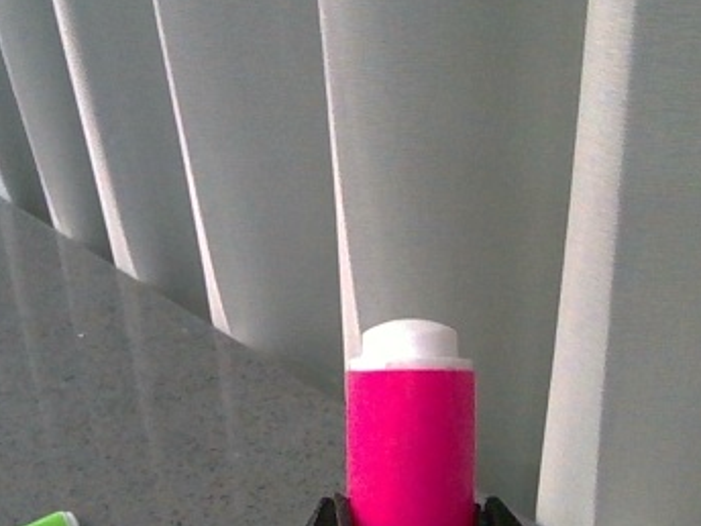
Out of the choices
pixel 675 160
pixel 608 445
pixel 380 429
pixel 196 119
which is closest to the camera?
pixel 380 429

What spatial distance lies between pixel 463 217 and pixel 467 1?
0.099 metres

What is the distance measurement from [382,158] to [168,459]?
20.6 centimetres

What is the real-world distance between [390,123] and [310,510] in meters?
0.194

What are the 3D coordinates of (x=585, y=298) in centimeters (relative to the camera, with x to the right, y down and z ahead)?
(8.8, 1.4, 30.6)

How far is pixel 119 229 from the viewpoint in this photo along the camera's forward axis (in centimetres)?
66.2

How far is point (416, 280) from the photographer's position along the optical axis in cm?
41.6

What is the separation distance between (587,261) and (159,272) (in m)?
0.437

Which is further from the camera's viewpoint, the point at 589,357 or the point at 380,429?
the point at 589,357

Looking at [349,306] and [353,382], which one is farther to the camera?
[349,306]

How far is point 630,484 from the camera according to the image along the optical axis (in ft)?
1.118

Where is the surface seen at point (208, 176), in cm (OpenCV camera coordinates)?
(-8.9, -5.4, 51.6)

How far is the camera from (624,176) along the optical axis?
28.0 cm

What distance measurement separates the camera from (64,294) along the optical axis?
25.75 inches

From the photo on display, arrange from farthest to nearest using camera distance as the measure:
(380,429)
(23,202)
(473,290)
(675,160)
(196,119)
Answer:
(23,202) → (196,119) → (473,290) → (675,160) → (380,429)

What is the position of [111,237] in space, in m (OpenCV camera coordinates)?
(-0.200, -0.021, 0.677)

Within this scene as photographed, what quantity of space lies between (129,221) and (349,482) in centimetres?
58.7

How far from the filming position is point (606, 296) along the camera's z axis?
0.301m

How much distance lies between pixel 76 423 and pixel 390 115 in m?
0.269

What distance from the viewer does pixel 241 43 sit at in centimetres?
46.1

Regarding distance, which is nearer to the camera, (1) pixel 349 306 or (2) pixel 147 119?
(1) pixel 349 306

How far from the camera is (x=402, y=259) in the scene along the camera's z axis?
412 mm

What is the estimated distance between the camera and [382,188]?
0.396 meters
